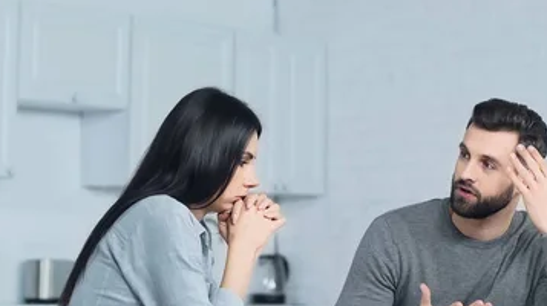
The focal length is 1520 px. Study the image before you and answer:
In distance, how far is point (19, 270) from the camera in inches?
234

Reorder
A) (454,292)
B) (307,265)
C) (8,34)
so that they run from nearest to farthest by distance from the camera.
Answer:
(454,292), (8,34), (307,265)

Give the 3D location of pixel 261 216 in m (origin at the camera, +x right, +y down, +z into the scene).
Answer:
(-0.02, 0.12, 2.91)

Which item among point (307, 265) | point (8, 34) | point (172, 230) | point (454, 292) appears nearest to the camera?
point (172, 230)

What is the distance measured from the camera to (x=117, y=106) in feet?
19.4

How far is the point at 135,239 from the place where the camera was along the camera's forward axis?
2.73 meters

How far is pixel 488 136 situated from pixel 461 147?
9cm

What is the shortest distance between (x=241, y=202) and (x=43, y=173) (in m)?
3.20

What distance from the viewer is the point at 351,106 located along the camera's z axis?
21.3ft

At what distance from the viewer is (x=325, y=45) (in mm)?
6603

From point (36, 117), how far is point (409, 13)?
1586 mm

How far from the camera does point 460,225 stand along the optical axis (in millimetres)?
3614

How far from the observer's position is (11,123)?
557cm

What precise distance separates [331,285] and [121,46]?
1405 mm

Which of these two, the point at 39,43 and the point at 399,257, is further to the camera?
the point at 39,43

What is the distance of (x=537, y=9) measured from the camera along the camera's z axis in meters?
5.78

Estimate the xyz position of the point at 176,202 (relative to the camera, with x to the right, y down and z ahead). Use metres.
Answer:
(-0.17, 0.09, 2.75)

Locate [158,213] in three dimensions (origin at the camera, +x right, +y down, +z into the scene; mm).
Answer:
(-207, 109, 2732)

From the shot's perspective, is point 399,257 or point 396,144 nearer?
point 399,257

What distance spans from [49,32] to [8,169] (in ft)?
1.78

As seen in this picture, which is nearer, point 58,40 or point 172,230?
point 172,230

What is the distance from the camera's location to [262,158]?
20.9ft

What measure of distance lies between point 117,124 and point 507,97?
4.99 feet
